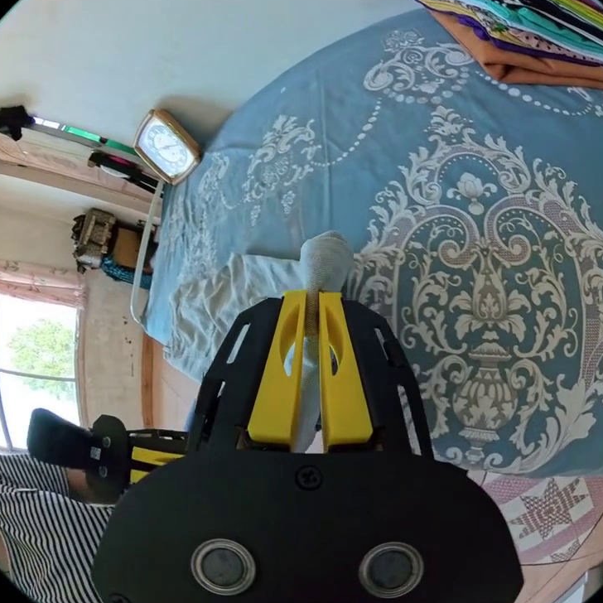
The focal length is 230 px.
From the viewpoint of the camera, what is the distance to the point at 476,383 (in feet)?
0.911

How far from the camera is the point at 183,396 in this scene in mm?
2709

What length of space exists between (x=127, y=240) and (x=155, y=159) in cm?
204.8

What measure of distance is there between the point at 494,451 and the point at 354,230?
484 millimetres

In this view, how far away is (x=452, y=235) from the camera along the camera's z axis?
0.335 m

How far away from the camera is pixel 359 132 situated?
0.489 m

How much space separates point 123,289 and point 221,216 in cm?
386.1

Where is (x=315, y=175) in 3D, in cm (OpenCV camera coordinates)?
(3.7, -34.1, 57.4)

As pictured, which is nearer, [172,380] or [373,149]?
[373,149]

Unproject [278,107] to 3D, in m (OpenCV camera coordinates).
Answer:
(-0.101, -0.794, 0.755)

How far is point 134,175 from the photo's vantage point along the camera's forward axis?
1463 millimetres

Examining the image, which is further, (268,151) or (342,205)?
(268,151)

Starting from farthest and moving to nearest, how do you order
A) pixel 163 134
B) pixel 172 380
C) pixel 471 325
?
pixel 172 380 → pixel 163 134 → pixel 471 325

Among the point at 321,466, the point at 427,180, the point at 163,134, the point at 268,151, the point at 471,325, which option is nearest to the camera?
the point at 321,466

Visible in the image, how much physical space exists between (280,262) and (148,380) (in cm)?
467.3

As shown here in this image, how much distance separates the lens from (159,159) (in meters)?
1.339

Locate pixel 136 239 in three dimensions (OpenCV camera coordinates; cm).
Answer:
(-248.7, -91.4, 291.7)

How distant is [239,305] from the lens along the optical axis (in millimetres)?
650

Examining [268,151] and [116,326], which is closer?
[268,151]

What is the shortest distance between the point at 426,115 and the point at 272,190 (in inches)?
19.39

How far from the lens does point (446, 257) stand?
1.118 ft

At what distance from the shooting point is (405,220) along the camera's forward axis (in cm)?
39.6

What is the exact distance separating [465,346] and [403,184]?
325 mm
